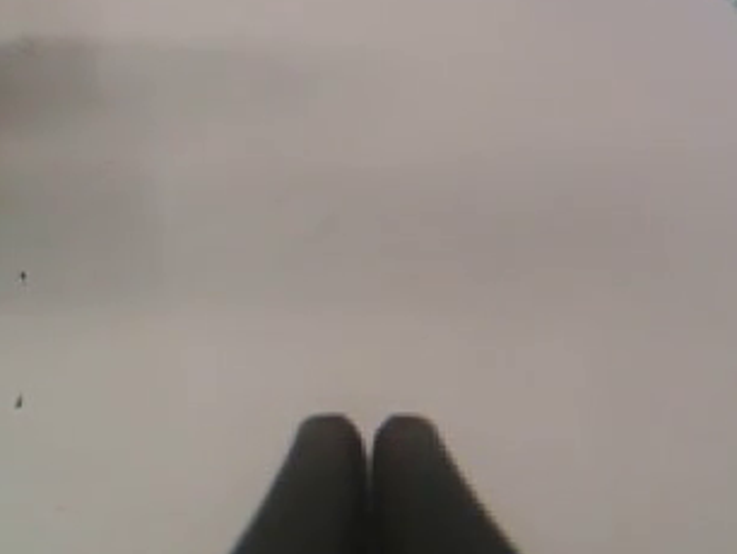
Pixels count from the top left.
Between the point at column 357, row 242 and the point at column 596, row 128, the greater distance from the camera belongs to the point at column 596, row 128.
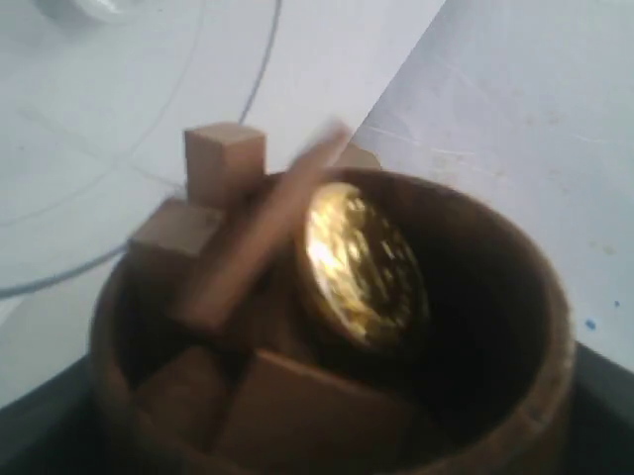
Between the point at column 421, row 87 and the point at column 26, row 109, the greater distance from the camera belongs to the point at column 421, row 87.
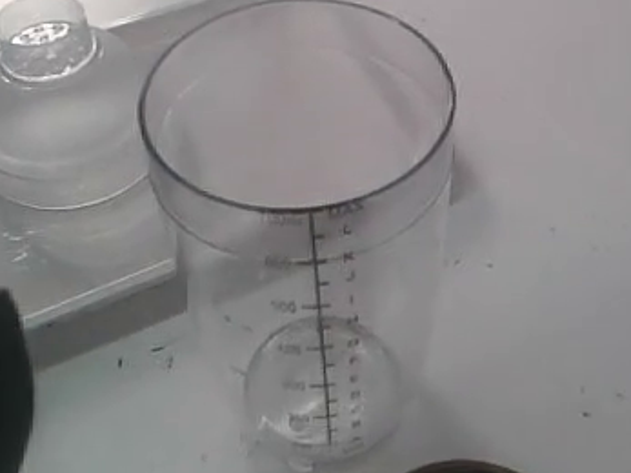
Between the measuring cup @ column 300, row 226 and the point at column 475, row 39, the greater distance from the camera belongs to the point at column 475, row 39.
